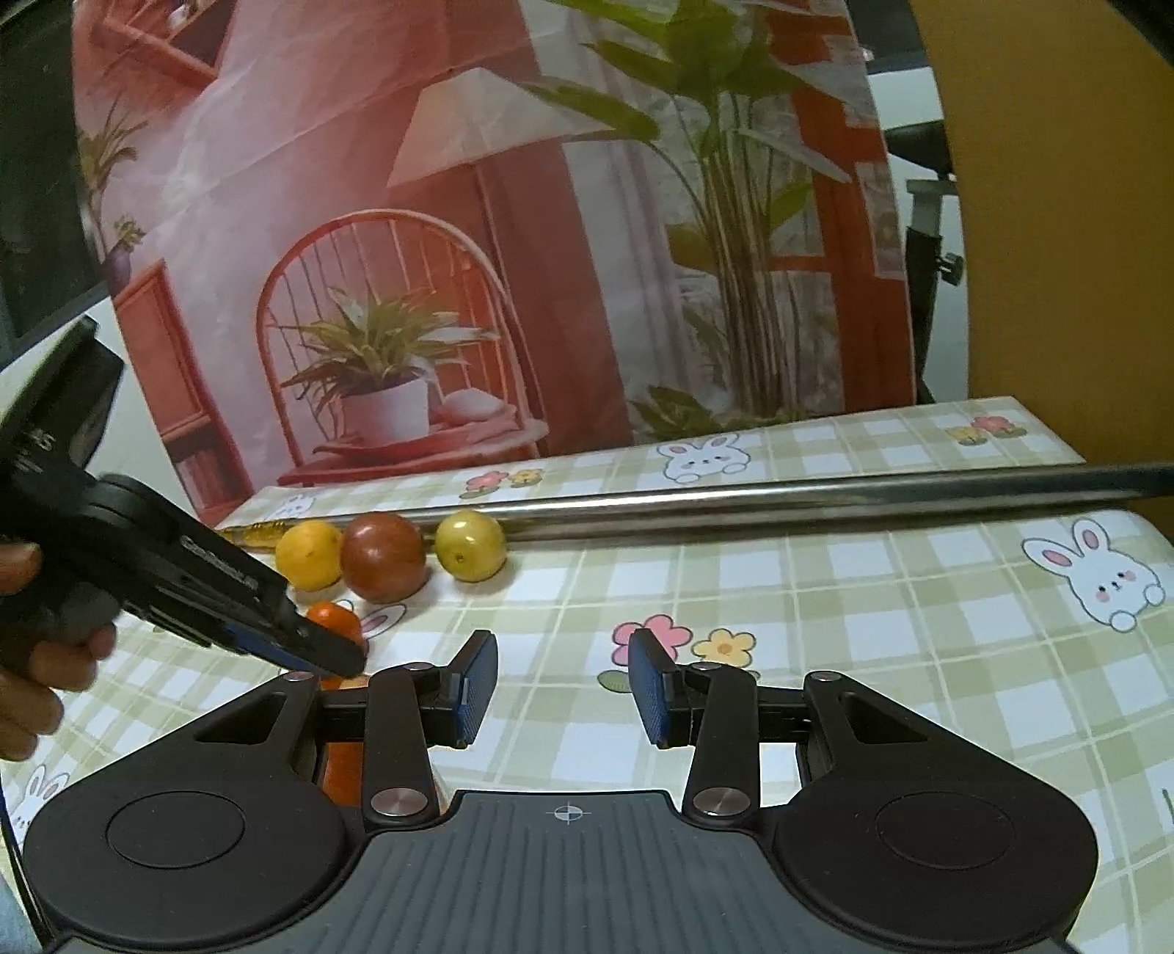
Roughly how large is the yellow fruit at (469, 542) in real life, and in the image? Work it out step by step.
Real span ≈ 4.8 cm
Edges: (454, 513), (487, 578)
Apparent span = √((487 − 454)² + (578 − 513)²) = 73 px
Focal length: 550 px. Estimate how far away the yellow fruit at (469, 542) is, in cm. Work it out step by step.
Depth = focal length × real span ÷ apparent span = 550 × 4.8 ÷ 73 = 36.2 cm
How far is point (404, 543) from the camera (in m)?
0.350
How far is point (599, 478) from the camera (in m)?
0.462
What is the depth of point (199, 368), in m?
0.757
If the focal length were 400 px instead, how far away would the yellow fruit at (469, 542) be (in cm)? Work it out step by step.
Depth = focal length × real span ÷ apparent span = 400 × 4.8 ÷ 73 = 26.3 cm
